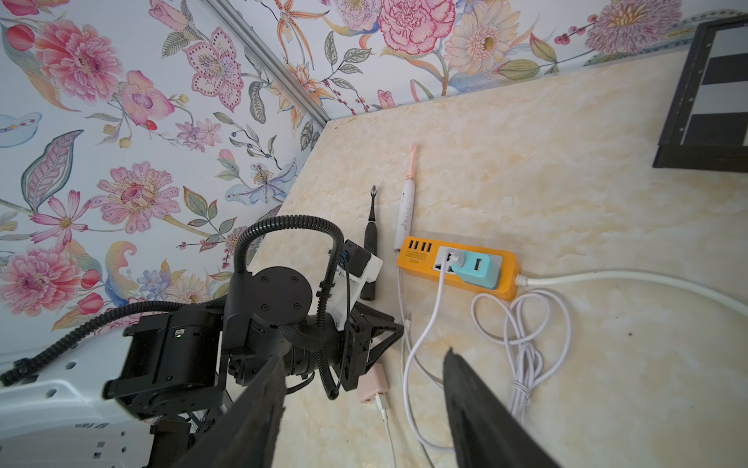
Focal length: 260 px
Measured from the fingertips, the black toothbrush at (372,233) is thirty-eight centimetres away.
The end effector points straight at the pink adapter at (372,385) after shifting one centimetre right and twenty-five centimetres down.
Depth-wise, along the approach, the teal adapter at (475,267) lies in front of the fingers by seventeen centimetres.
I need to move sideways to line up with the teal adapter at (475,267), and the move is twelve centimetres right.
The straight-line distance between the gripper tips and the orange power strip at (507,263) is twenty-seven centimetres.
Relative to the gripper, the white electric toothbrush at (406,211) is on the right.
